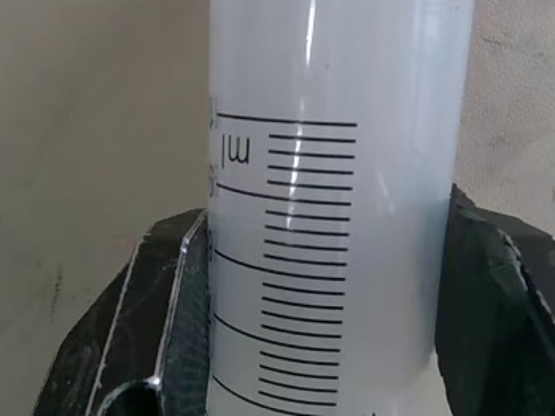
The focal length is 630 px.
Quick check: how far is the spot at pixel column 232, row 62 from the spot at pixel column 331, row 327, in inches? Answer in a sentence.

The distance from the spot at pixel column 232, row 62 to the spot at pixel column 331, row 327 is 1.5 inches.

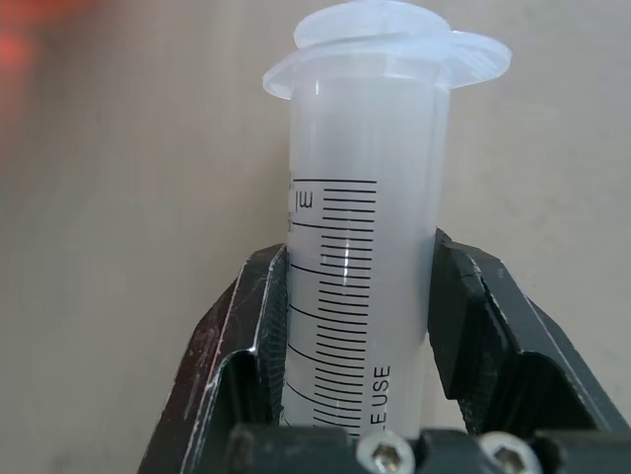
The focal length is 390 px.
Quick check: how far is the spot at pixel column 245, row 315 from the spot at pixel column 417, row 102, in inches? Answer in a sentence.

The distance from the spot at pixel column 245, row 315 to the spot at pixel column 417, row 102 is 2.1 inches.

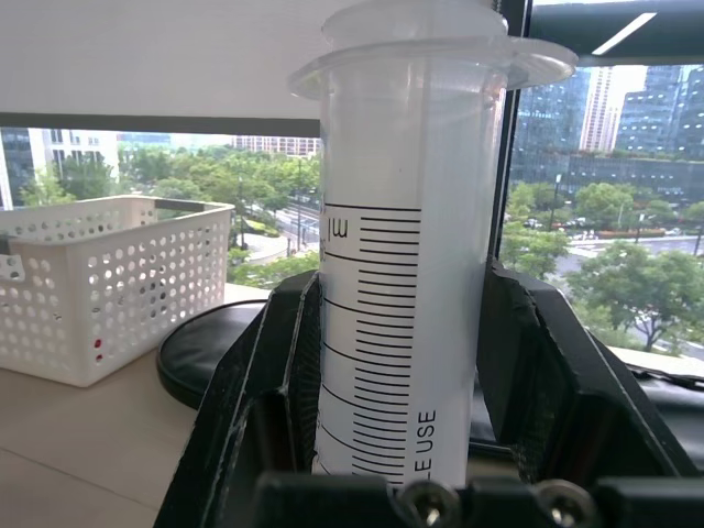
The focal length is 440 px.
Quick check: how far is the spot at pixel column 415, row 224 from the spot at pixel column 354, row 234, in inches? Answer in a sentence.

The distance from the spot at pixel column 415, row 224 to the spot at pixel column 354, row 234 is 0.5 inches.

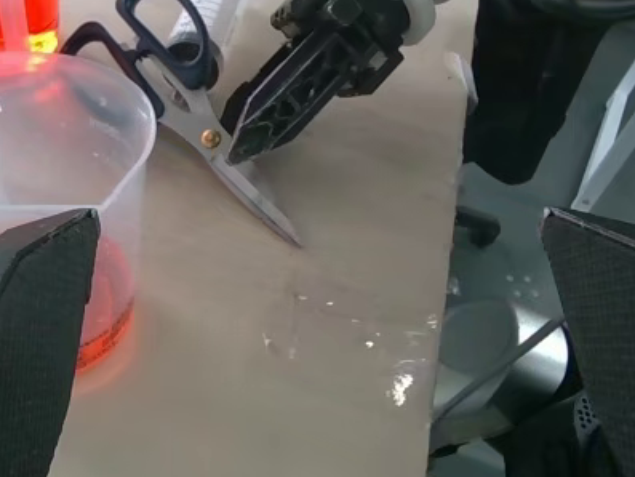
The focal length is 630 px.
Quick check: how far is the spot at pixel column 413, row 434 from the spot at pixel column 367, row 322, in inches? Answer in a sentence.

The distance from the spot at pixel column 413, row 434 to the spot at pixel column 367, row 322 is 2.0 inches.

